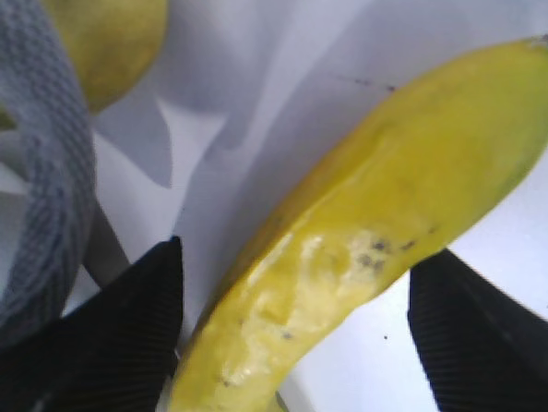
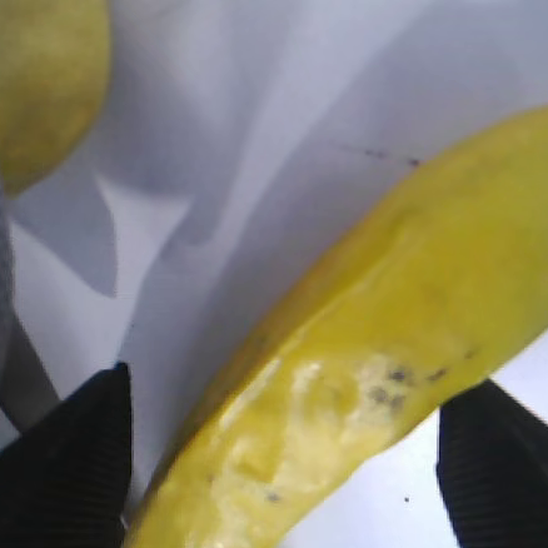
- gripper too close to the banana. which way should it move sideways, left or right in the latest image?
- left
